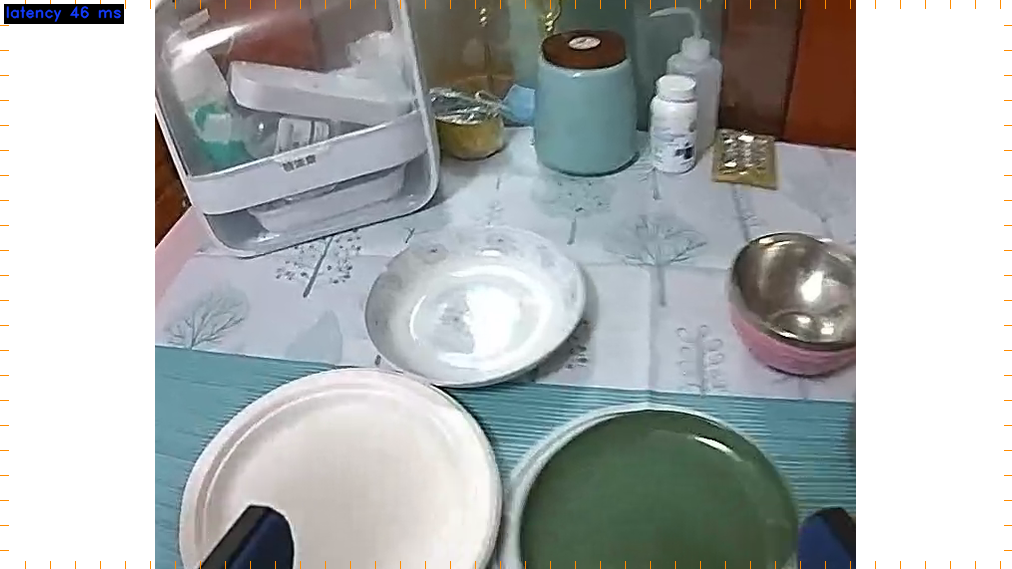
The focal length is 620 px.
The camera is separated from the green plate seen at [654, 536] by 35.0 cm.
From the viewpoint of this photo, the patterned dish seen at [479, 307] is 51.8 cm away.
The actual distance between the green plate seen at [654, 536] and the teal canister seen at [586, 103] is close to 41.7 cm.
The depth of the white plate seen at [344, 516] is 38.4 cm.
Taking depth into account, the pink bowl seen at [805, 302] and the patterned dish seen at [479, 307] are 27.0 cm apart.
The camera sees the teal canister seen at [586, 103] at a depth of 59.1 cm.
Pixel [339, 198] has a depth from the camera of 59.1 cm.
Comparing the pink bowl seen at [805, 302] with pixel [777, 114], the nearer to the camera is the pink bowl seen at [805, 302].
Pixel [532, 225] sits 59.7 cm from the camera.
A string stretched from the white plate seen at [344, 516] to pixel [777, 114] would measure 67.0 cm.
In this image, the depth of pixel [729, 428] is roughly 38.3 cm.
